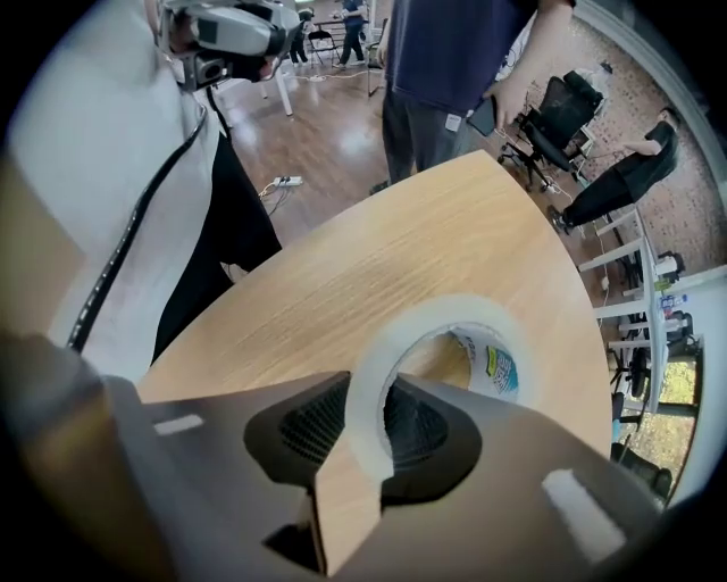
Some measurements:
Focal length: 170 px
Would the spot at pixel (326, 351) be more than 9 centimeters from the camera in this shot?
yes

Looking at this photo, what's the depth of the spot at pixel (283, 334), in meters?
roughly 0.141 meters

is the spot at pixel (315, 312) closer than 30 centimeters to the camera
yes

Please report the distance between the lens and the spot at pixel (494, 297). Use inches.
roughly 5.9 inches

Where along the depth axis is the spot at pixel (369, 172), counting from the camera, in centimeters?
roughly 110.6 centimeters

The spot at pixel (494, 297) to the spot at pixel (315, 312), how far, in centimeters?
roughly 17.6 centimeters

